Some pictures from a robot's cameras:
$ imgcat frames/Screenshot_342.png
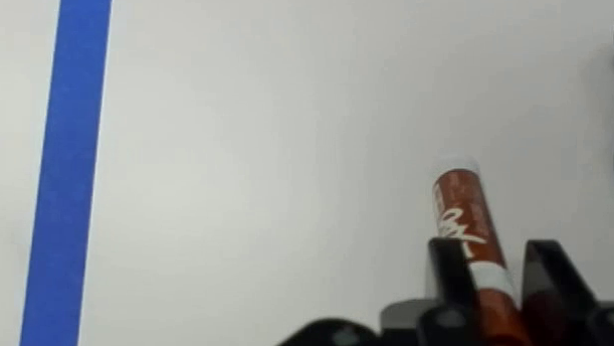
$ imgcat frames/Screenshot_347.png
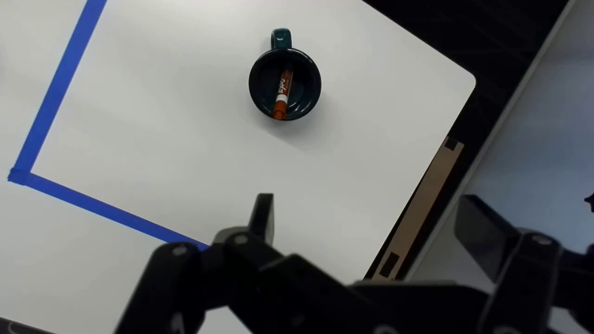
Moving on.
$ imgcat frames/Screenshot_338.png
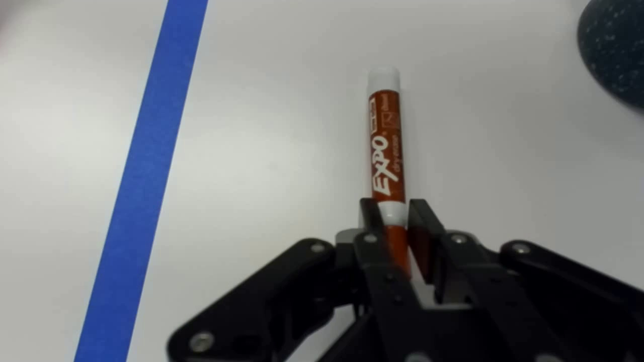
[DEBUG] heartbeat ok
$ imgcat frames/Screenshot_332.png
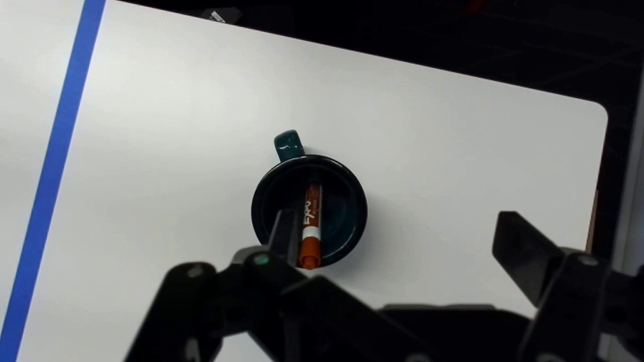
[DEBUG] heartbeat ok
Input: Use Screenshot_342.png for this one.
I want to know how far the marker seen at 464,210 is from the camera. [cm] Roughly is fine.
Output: The z-distance from the camera to the marker seen at 464,210 is 20 centimeters.
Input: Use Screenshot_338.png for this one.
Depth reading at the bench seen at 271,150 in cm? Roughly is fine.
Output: The distance between the camera and the bench seen at 271,150 comes out to 21 centimeters.
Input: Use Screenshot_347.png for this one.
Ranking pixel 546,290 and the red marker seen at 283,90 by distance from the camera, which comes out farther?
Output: Of the pair pixel 546,290 and the red marker seen at 283,90, the one farther out is the red marker seen at 283,90.
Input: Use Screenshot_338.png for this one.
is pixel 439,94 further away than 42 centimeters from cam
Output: no
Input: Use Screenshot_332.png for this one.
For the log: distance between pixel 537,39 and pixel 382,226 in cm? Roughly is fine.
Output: Pixel 382,226 lies at a distance from pixel 537,39 of about 123 centimeters.
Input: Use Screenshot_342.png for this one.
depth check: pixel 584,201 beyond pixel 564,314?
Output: yes
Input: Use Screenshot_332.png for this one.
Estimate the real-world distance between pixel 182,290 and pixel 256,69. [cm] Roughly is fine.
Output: The estimated distance from pixel 256,69 to pixel 182,290 is 37 centimeters.
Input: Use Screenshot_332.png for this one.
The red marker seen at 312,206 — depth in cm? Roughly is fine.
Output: The z-distance from the camera to the red marker seen at 312,206 is 36 centimeters.
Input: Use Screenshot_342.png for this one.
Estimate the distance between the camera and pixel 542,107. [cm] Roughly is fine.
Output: Seen from the camera, pixel 542,107 lies at a depth of 34 centimeters.
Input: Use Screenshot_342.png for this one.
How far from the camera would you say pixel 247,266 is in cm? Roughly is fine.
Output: The z-distance from the camera to pixel 247,266 is 32 centimeters.
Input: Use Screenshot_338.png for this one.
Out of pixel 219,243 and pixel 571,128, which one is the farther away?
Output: Ranking pixel 219,243 and pixel 571,128 by depth, the farther comes out as pixel 571,128.
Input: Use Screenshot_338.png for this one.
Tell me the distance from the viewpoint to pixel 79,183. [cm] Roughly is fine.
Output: The distance between the camera and pixel 79,183 comes out to 20 centimeters.
